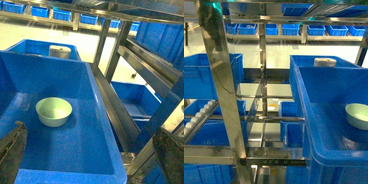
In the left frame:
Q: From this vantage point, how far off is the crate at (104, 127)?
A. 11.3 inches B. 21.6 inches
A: A
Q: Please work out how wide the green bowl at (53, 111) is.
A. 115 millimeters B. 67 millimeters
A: A
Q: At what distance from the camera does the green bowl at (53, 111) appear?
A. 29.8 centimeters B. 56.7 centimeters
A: B
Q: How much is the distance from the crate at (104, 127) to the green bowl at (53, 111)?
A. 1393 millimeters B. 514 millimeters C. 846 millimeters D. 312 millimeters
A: D
